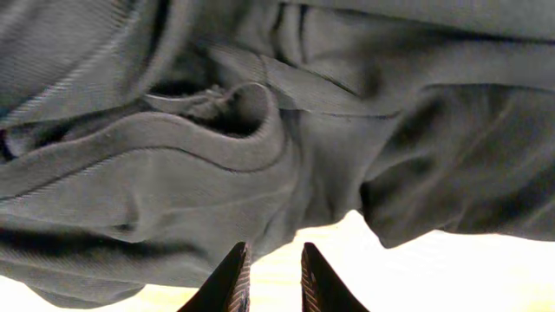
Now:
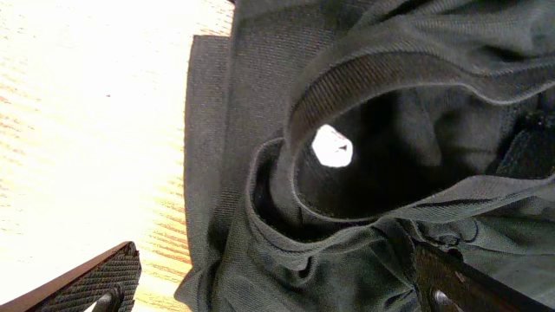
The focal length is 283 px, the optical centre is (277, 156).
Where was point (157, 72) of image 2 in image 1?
out of view
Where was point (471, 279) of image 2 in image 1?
on the gripper
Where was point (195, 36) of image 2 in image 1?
out of view
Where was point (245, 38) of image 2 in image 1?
out of view
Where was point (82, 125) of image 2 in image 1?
out of view
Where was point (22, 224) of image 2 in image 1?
out of view
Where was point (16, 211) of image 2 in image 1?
out of view
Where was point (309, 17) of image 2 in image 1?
out of view
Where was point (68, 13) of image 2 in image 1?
out of view
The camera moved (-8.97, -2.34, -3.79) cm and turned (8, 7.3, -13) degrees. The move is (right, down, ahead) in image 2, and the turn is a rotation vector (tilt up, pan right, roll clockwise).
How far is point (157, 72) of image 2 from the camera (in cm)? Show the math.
Match in image 1: out of view, so can't triangulate
Estimated depth ~ 13.2 cm
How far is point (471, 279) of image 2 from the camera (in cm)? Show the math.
Match in image 1: it moves with the camera, so can't triangulate
Estimated depth ~ 6.8 cm
